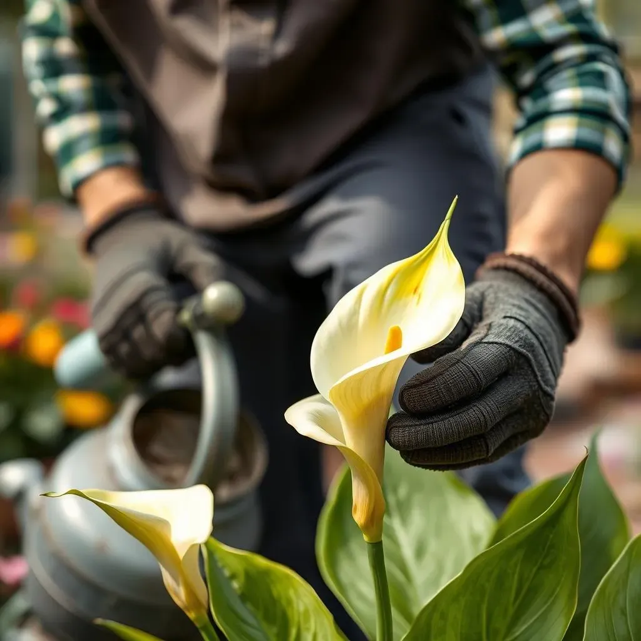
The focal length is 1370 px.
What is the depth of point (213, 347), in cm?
130.0
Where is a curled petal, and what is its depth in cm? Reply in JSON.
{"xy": [387, 308], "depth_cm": 91.9}
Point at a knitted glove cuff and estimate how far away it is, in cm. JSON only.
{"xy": [540, 284], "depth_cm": 111.3}
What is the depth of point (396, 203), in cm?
133.3
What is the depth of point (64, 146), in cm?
158.0
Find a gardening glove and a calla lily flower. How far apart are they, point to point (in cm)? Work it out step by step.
Gardening glove: at (488, 369), depth ≈ 98.3 cm
Calla lily flower: at (377, 363), depth ≈ 86.1 cm
Difference across the image ≈ 8.5 cm
Depth difference = 98.3 − 86.1 = 12.2 cm
Straight-line distance = √(difference across the image² + depth difference²) = √(8.5² + 12.2²) = 14.9 cm
